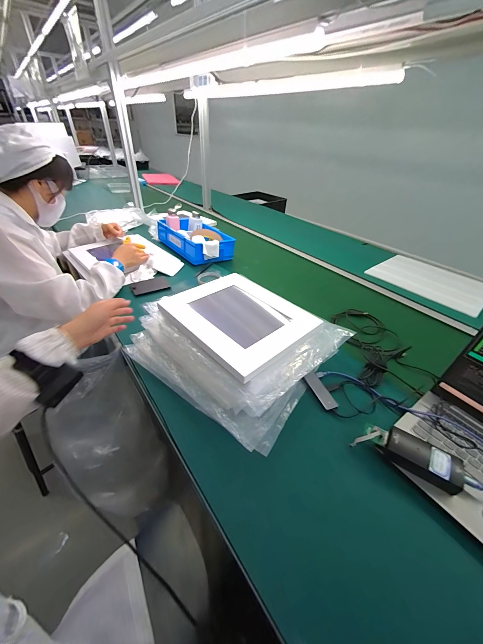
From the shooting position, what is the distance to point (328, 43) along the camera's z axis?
0.645m

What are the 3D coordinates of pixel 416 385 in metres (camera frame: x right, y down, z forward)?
(0.392, 0.141, 0.569)

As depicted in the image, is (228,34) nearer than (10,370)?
No

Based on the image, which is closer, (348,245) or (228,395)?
(228,395)

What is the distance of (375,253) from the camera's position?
3.948 ft

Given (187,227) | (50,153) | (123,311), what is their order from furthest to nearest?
(187,227), (50,153), (123,311)

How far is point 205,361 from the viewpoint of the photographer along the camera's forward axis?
0.515m

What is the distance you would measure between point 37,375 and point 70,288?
0.388m

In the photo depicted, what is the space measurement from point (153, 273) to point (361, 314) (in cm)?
72.1

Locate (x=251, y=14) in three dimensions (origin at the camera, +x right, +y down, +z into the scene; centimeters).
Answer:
(2.0, -64.5, 53.4)

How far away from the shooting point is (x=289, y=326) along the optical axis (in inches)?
21.80

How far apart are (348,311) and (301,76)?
0.820 metres

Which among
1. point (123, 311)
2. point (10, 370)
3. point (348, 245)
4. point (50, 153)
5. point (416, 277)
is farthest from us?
point (348, 245)

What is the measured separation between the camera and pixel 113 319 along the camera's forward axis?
0.562m

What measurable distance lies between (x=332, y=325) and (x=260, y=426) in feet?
0.969

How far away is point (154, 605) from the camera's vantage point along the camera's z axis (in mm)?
396

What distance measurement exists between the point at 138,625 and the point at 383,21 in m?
1.187

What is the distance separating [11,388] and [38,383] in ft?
0.120

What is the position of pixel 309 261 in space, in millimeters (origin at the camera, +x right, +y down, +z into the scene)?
(291, -261, 1093)

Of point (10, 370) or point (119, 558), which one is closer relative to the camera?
point (10, 370)

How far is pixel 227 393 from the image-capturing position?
488 millimetres

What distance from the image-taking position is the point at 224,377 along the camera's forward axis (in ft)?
1.623

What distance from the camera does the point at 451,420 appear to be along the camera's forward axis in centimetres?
48.6
